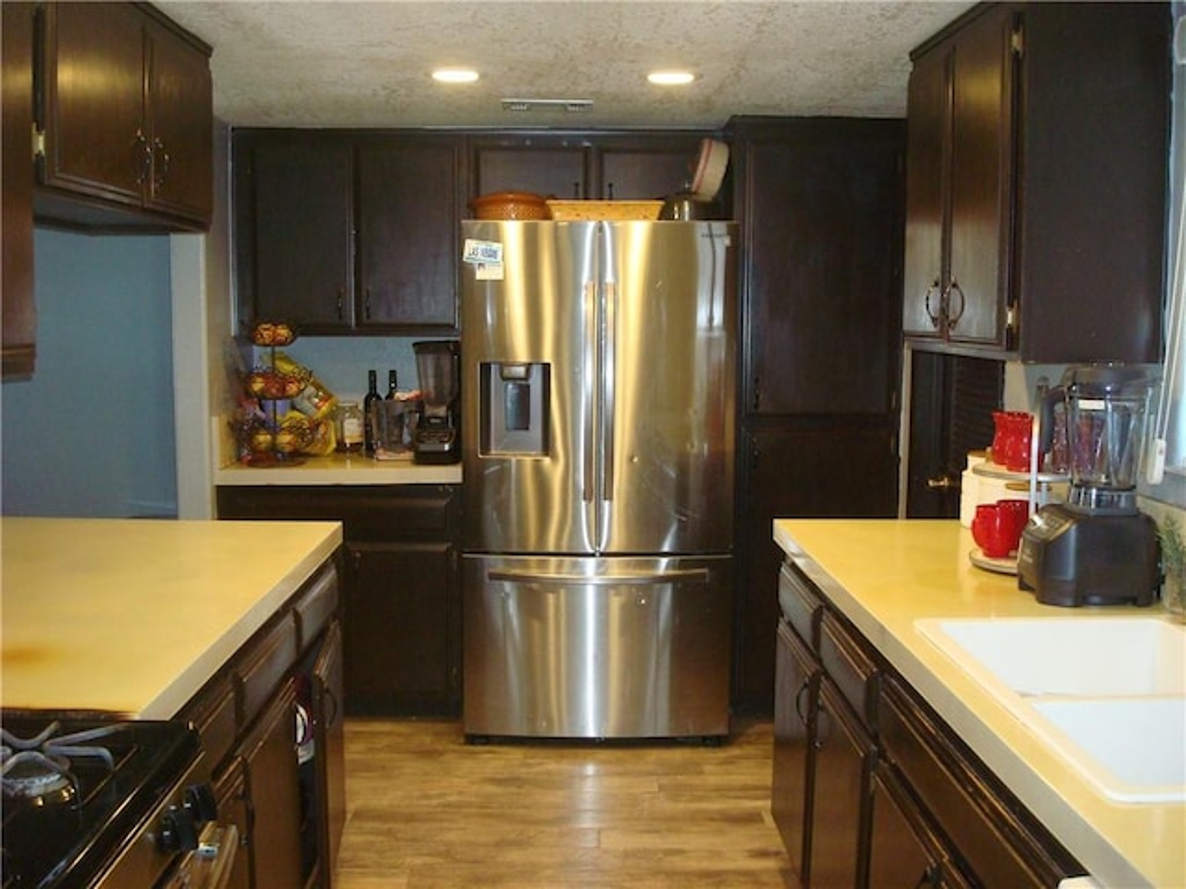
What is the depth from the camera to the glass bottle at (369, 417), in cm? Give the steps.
Edge pixels: (375, 370), (365, 453)
Real size parallel to the image plane ≈ 31.4 cm
Size in the image = √((375 − 365)² + (453 − 370)²) = 84 px
Focal length ≈ 1140 px
Distance = focal length × real size ÷ size in the image = 1140 × 31.4 ÷ 84 = 426.1 cm
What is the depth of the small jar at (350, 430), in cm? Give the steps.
Edge pixels: (350, 400), (351, 452)
Real size parallel to the image plane ≈ 19.5 cm
Size in the image = √((351 − 350)² + (452 − 400)²) = 52 px
Distance = focal length × real size ÷ size in the image = 1140 × 19.5 ÷ 52 = 427.5 cm
